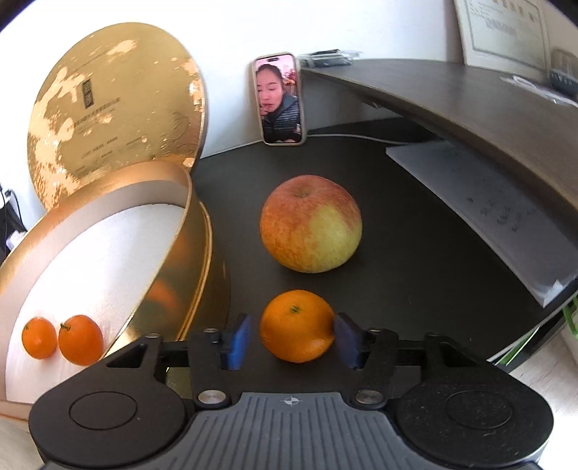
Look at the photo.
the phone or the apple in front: the apple
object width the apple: 3.2 inches
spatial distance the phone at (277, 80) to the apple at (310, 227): 12.7 inches
